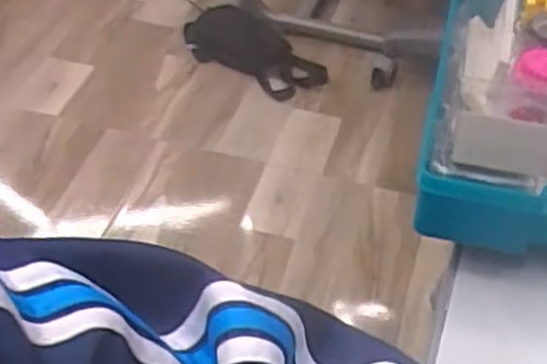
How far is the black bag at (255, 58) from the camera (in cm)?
161.1
